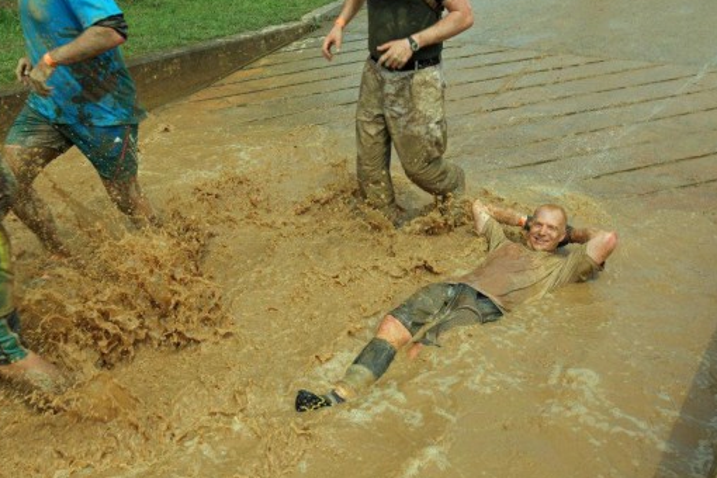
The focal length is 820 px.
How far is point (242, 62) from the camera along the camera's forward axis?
868 centimetres

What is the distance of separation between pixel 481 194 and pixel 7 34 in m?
5.45

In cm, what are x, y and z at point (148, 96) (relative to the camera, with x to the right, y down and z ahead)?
(-197, -134, 765)

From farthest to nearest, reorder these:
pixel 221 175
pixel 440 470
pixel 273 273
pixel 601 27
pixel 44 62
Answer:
pixel 601 27 > pixel 221 175 > pixel 273 273 > pixel 44 62 > pixel 440 470

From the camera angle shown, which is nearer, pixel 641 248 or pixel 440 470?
pixel 440 470

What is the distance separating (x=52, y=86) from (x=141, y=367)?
1563mm

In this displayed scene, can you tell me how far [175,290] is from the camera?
4392 millimetres

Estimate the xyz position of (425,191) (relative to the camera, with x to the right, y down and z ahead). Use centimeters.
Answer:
(45, -32, 556)

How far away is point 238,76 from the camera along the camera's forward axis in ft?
27.6

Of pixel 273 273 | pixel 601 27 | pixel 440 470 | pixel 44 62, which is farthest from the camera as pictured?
pixel 601 27

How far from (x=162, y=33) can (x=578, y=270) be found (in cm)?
557

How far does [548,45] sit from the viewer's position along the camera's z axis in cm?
879

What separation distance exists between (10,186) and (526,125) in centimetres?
468

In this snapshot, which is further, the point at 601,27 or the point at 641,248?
the point at 601,27

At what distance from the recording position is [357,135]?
5100 millimetres

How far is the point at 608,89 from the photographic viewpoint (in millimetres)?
7456

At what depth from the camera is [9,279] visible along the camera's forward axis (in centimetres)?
325

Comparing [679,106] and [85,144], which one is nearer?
[85,144]

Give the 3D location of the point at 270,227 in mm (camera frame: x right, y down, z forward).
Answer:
(-589, -80, 5478)

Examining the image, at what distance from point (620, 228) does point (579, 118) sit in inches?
76.6

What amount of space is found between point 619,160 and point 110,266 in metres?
3.78

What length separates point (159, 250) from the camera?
4560mm

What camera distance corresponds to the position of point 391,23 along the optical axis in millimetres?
4646
